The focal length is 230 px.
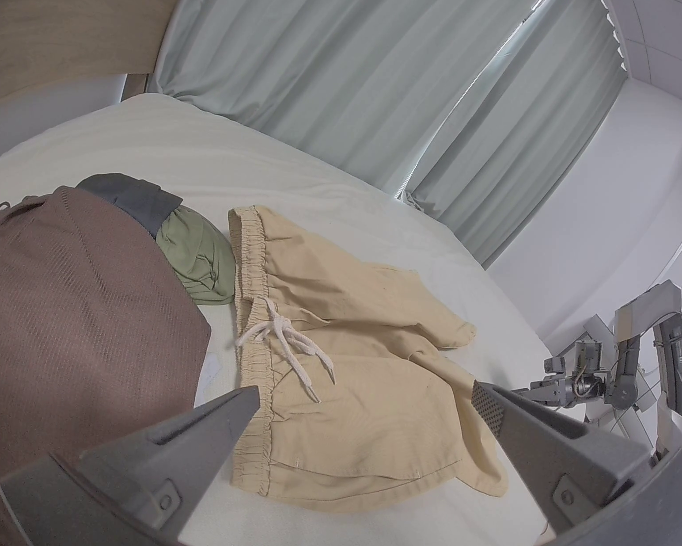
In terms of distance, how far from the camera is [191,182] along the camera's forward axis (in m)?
0.38

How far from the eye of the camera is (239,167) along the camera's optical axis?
20.88 inches

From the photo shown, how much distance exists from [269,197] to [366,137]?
2.828ft

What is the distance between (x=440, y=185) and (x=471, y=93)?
59.5cm

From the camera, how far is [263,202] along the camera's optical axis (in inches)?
18.10

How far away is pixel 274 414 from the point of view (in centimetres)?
18.0

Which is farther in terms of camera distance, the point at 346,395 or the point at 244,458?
the point at 346,395

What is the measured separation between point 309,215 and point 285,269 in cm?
29.8

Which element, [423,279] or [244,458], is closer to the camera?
[244,458]

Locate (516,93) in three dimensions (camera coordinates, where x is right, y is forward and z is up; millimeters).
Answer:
(1030, 917, 1096)

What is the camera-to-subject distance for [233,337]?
230 millimetres

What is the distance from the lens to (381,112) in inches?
39.44

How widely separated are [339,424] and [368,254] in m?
0.39

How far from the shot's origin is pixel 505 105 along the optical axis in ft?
3.19

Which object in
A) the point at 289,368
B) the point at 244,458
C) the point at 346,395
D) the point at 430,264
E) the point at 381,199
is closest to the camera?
the point at 244,458

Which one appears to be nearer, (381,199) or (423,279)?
(423,279)

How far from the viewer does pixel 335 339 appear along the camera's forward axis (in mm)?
298

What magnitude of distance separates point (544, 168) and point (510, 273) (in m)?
1.01

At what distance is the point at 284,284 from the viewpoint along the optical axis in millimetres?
264

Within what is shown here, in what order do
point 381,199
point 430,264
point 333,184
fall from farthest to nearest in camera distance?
point 381,199 > point 333,184 > point 430,264

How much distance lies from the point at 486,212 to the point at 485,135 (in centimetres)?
65.4

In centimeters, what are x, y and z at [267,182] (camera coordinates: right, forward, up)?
(-18.7, 54.7, 22.6)

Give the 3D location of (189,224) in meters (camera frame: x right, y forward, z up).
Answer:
(-0.188, 0.254, 0.060)
